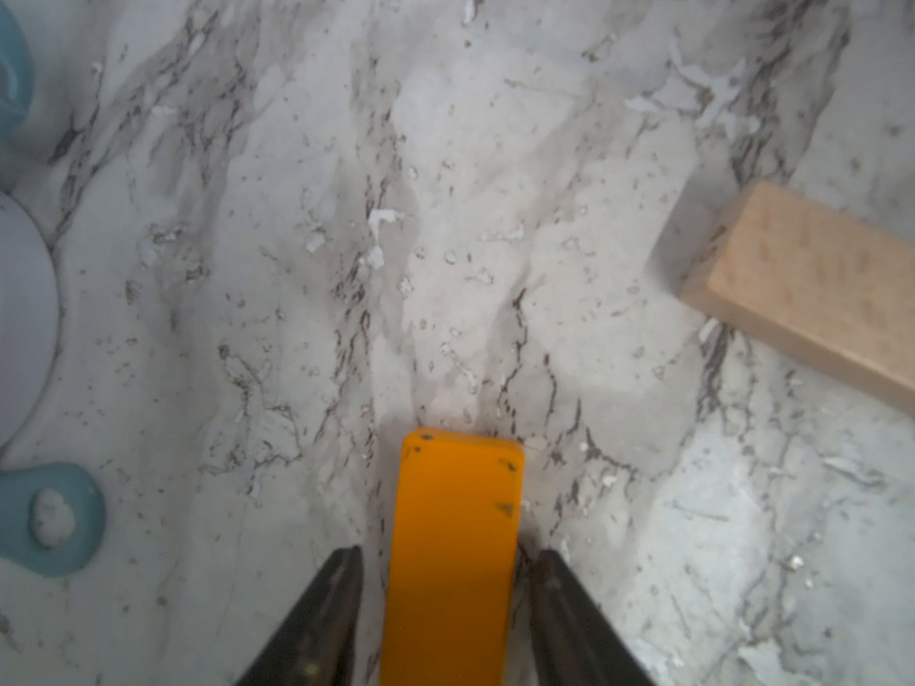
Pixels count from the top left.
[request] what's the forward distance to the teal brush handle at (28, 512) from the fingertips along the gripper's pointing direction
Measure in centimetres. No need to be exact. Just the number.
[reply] 2
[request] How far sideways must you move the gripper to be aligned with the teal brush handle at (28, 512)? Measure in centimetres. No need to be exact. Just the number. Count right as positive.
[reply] -13
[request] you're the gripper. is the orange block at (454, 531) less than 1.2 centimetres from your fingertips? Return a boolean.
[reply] False
